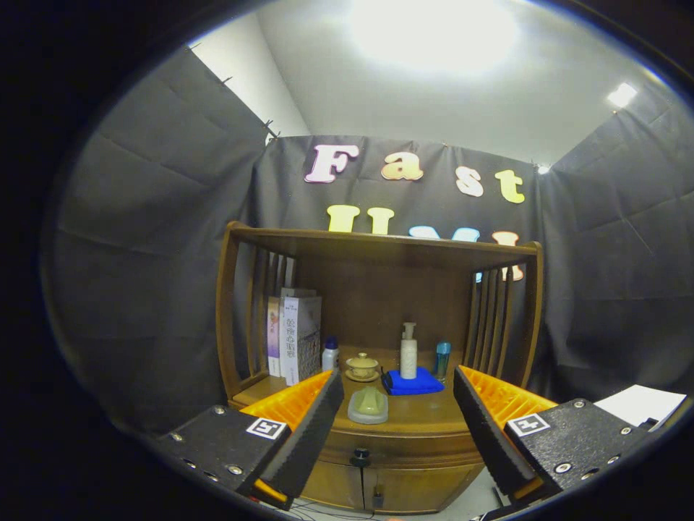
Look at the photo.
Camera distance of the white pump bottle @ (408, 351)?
54.8 centimeters
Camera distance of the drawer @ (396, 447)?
27.1 centimeters
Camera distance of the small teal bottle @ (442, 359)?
51.9 centimeters
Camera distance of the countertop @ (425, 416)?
35.2 centimeters
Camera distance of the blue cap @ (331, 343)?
55.1 centimeters
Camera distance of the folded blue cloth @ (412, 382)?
49.9 centimeters
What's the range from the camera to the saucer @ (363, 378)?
52.5 centimeters
